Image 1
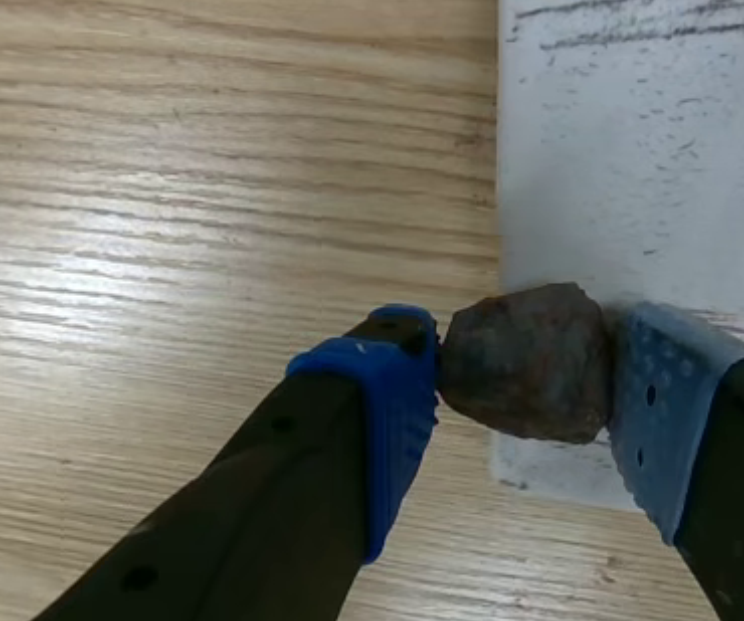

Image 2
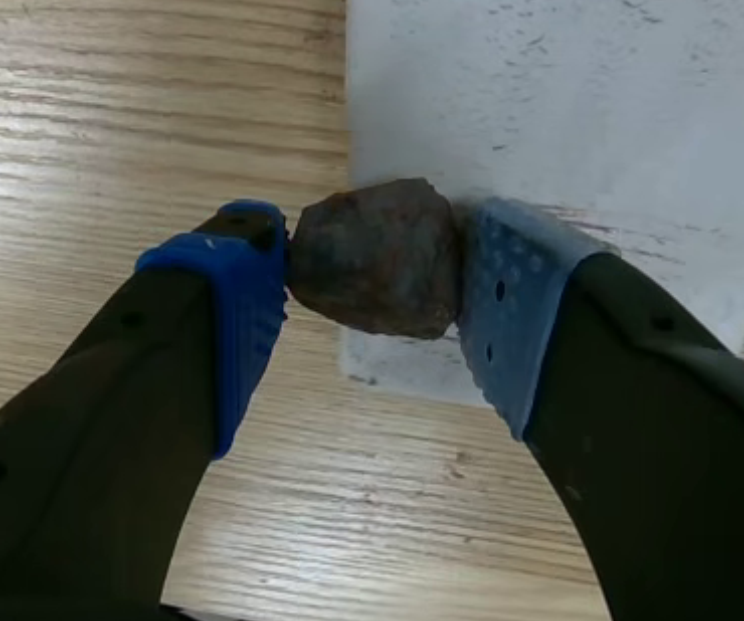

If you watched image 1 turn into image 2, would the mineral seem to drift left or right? left
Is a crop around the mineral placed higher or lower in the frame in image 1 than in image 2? lower
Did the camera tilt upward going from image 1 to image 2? no
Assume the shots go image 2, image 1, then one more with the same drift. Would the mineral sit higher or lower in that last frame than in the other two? lower
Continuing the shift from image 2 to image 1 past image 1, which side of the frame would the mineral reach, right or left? right
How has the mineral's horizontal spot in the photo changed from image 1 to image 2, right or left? left
